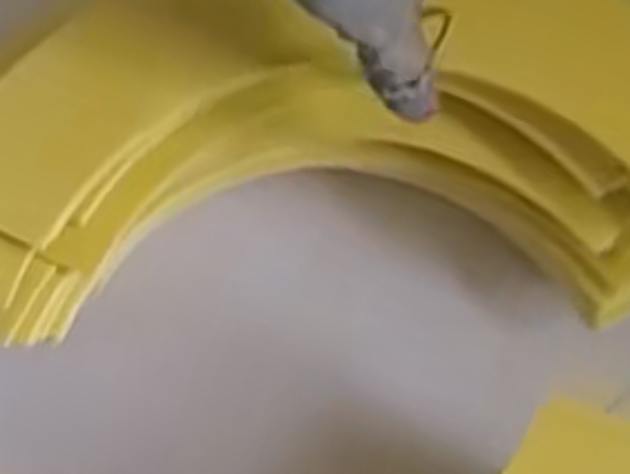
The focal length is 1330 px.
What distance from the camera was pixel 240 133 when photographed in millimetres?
579

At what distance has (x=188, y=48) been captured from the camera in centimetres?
53.9

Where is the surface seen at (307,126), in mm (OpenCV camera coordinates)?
(-3, -48, 582)

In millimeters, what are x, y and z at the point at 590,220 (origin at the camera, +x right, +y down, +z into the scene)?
(115, -7, 553)

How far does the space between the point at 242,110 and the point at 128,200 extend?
2.41 inches

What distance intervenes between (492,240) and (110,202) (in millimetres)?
185

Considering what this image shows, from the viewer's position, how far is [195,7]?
53.9 cm

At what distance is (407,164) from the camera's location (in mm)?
592

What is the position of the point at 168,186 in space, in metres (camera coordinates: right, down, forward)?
(-0.062, -0.021, 0.577)

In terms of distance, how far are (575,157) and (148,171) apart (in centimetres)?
17.8

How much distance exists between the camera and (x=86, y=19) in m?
0.542

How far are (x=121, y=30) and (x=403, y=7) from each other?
0.127 metres

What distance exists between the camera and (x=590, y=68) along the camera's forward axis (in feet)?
1.751

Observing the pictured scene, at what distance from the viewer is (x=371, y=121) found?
57.1 cm

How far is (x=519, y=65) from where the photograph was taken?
537 mm

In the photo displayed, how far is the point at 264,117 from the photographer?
57.8cm
